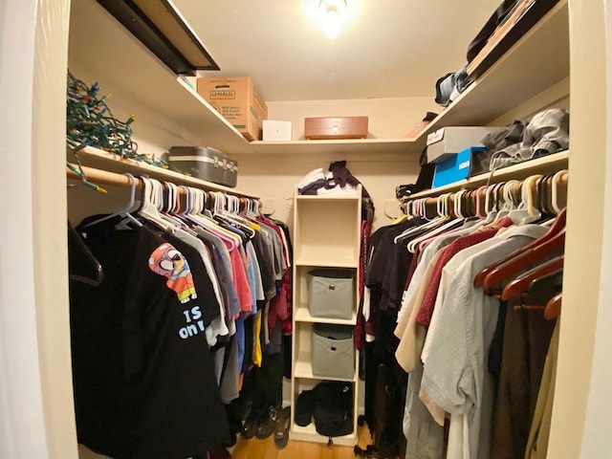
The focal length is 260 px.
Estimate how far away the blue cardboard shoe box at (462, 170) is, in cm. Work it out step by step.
Edge pixels: (432, 178), (486, 151)
Real size ≈ 25.6 cm
Apparent size = √((486 − 432)² + (178 − 151)²) = 60 px
Depth = focal length × real size ÷ apparent size = 260 × 25.6 ÷ 60 = 110.9 cm
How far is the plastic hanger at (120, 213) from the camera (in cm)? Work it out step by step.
Edge pixels: (82, 225), (141, 225)
Real size ≈ 17.3 cm
Apparent size = 141 − 82 = 59 px
Depth = focal length × real size ÷ apparent size = 260 × 17.3 ÷ 59 = 76.2 cm
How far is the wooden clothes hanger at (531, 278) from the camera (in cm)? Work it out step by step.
Edge pixels: (500, 296), (563, 259)
Real size ≈ 15.1 cm
Apparent size = √((563 − 500)² + (296 − 259)²) = 73 px
Depth = focal length × real size ÷ apparent size = 260 × 15.1 ÷ 73 = 53.8 cm
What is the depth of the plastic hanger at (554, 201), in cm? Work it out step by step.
Edge pixels: (565, 169), (556, 213)
Real size ≈ 10.1 cm
Apparent size = √((565 − 556)² + (213 − 169)²) = 45 px
Depth = focal length × real size ÷ apparent size = 260 × 10.1 ÷ 45 = 58.4 cm
